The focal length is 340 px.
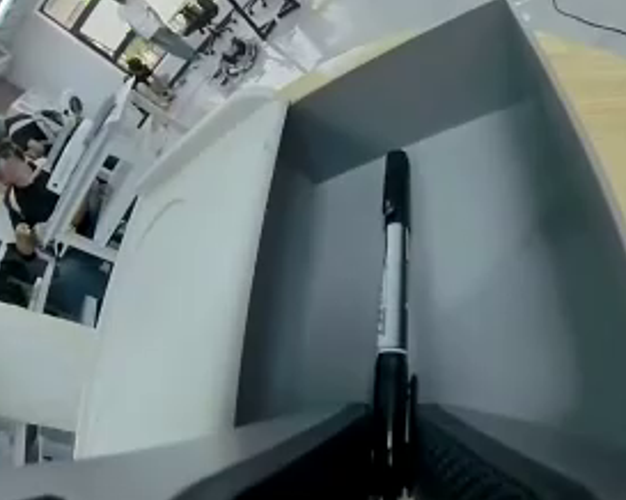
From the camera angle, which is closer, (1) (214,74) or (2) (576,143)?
(2) (576,143)

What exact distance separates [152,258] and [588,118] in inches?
8.44

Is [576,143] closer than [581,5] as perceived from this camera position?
Yes

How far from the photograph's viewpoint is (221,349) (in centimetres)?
10.4

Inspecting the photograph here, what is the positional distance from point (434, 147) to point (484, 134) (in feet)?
0.08

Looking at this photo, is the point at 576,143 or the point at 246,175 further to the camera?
the point at 246,175

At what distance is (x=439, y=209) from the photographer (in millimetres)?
142

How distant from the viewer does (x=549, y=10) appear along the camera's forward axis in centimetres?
100.3

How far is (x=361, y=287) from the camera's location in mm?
153

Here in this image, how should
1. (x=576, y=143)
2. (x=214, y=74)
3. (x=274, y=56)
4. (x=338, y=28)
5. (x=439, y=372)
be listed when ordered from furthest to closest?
(x=214, y=74), (x=274, y=56), (x=338, y=28), (x=439, y=372), (x=576, y=143)

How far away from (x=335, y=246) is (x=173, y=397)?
97 millimetres

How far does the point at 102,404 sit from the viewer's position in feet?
0.51

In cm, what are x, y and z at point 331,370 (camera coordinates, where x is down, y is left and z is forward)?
(5.1, -0.7, 14.4)

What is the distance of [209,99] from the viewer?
3.30 metres

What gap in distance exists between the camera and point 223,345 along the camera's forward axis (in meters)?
0.10

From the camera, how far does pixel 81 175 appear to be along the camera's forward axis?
4.417 ft

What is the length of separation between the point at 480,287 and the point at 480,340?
0.02 metres

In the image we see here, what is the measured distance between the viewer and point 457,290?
123mm

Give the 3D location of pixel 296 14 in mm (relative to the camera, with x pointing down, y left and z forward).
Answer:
(-2119, 229, 2827)

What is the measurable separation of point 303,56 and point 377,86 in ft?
8.18

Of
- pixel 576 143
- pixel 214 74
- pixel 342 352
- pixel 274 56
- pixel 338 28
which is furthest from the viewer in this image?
pixel 214 74

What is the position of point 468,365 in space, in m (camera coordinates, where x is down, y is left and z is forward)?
(0.041, -0.053, 0.110)

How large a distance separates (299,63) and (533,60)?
2.51m
